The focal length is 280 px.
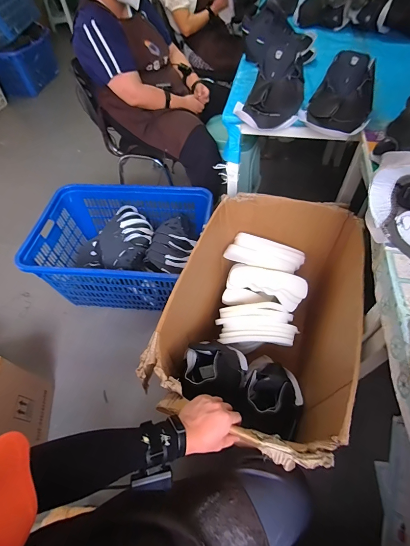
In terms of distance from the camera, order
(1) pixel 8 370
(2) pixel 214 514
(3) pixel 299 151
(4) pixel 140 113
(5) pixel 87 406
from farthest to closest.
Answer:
(3) pixel 299 151
(4) pixel 140 113
(5) pixel 87 406
(1) pixel 8 370
(2) pixel 214 514

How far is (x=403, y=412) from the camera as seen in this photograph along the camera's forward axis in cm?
44.3

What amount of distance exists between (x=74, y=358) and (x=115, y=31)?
137.4 cm

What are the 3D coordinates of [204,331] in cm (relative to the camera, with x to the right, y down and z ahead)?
(-0.3, 21.5, 104.2)

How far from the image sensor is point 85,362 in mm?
1214

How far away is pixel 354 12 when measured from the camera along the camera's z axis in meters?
1.26

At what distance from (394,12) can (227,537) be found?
1.85m

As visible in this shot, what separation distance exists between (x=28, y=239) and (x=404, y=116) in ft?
4.29

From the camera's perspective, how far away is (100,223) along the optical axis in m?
1.49

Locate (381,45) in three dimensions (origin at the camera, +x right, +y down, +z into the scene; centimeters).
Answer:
(74.0, -95.7, 119.3)

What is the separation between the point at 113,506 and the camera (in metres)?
0.49

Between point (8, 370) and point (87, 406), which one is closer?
point (8, 370)

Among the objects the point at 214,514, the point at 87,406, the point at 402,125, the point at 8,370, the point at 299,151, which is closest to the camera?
the point at 214,514

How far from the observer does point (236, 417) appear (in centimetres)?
56.6

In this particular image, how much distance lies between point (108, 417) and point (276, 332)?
73.2cm

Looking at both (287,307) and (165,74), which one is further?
(165,74)

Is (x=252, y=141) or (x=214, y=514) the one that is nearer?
(x=214, y=514)

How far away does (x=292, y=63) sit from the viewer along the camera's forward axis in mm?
824

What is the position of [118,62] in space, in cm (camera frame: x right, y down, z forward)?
(-35.1, -85.2, 115.2)

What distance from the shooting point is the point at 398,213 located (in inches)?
22.74

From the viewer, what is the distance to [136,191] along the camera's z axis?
1379 millimetres

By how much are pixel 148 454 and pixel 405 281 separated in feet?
1.79

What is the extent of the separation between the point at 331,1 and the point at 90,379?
2000mm
